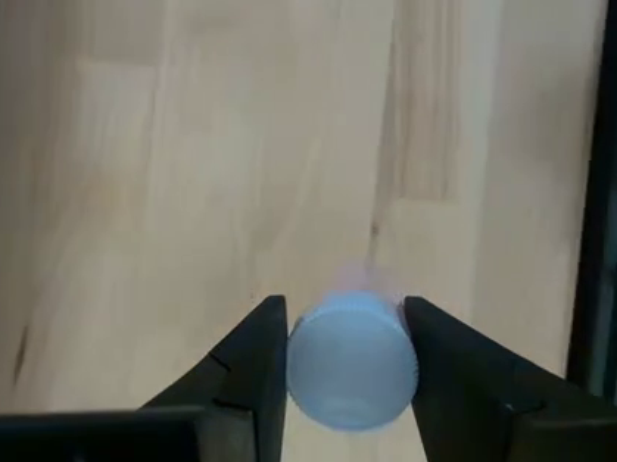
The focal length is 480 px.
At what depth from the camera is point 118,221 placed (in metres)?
0.194

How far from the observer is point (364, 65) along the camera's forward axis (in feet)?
0.666

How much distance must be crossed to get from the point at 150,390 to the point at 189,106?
118mm

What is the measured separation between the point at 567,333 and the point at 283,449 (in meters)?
0.135

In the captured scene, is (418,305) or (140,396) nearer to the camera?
(418,305)

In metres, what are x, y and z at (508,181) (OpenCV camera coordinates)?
(0.087, -0.021, 0.209)

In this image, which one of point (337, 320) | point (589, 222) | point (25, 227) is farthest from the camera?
point (589, 222)

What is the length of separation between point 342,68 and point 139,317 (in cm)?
13.4

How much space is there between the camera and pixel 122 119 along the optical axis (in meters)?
0.194

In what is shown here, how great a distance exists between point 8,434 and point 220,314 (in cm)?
16.4

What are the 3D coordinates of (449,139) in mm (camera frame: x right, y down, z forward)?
(61, -39, 206)

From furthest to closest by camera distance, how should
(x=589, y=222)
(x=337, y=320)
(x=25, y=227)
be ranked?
(x=589, y=222), (x=25, y=227), (x=337, y=320)

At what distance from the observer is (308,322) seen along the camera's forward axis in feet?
0.299

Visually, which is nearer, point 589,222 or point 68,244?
point 68,244

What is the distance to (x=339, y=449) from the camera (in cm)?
20.1

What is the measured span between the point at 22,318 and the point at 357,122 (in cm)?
15.9

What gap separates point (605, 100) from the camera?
0.214 m

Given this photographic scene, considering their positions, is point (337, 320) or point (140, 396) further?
point (140, 396)

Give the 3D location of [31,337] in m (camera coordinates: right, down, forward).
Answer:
(-0.113, 0.044, 0.191)

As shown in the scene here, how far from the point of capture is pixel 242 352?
3.01 inches

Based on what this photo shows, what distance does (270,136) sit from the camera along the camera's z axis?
0.199 m

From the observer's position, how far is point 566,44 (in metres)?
0.212

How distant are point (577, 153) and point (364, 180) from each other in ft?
0.318
